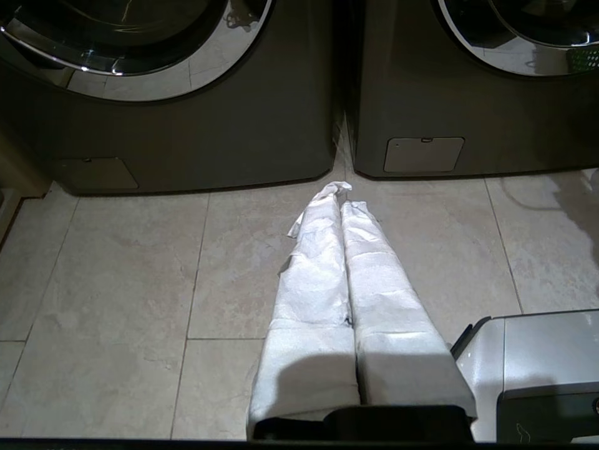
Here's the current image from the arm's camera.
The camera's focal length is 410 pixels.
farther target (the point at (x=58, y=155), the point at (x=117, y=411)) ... The point at (x=58, y=155)
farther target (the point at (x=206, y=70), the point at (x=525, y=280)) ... The point at (x=525, y=280)
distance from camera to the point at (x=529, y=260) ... 0.861 meters
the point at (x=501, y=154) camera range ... 0.912 meters
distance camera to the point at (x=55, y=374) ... 0.803 meters
